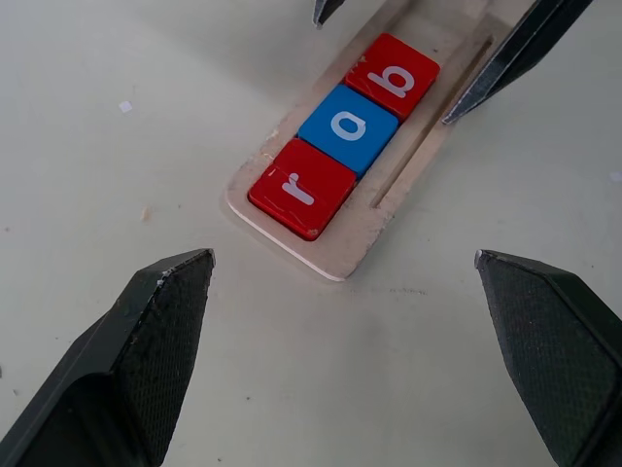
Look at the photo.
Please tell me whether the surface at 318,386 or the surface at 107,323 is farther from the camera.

the surface at 318,386

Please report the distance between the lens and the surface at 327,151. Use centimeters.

15.1 cm

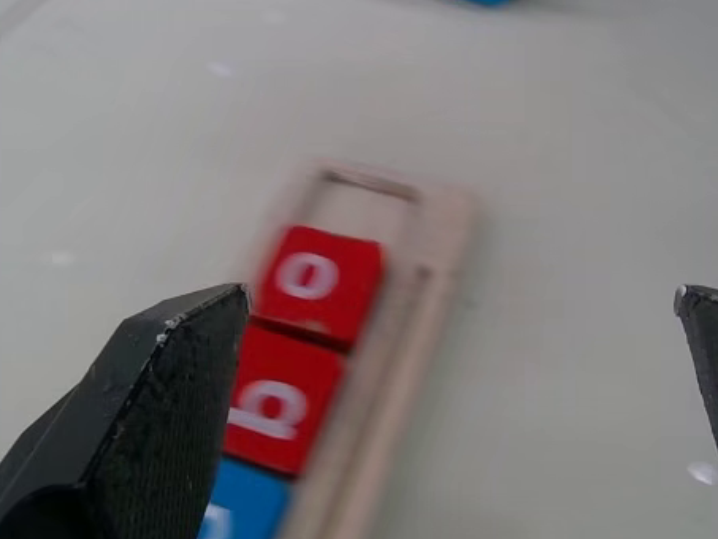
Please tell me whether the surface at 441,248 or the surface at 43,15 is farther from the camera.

the surface at 43,15

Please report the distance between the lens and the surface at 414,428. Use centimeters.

15.6 cm

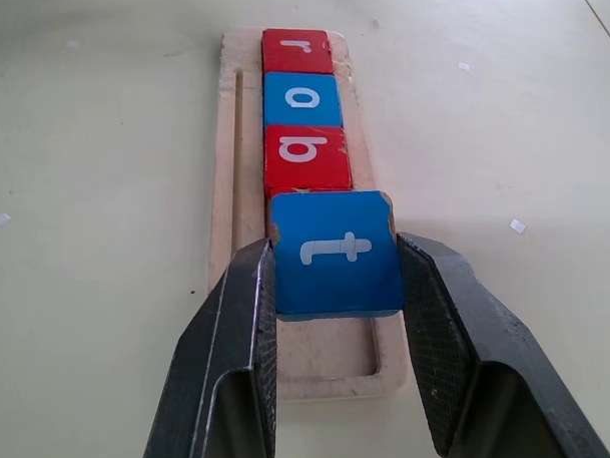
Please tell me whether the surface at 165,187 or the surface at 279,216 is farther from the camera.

the surface at 165,187

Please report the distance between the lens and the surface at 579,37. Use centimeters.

21.3 cm

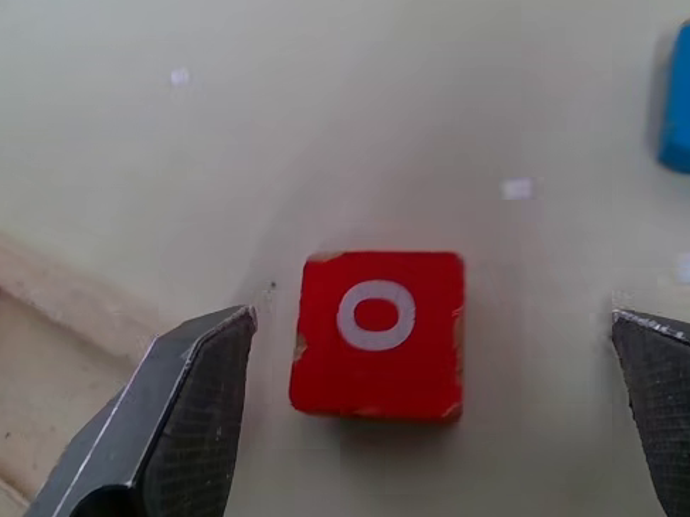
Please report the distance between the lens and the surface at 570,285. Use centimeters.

10.5 cm

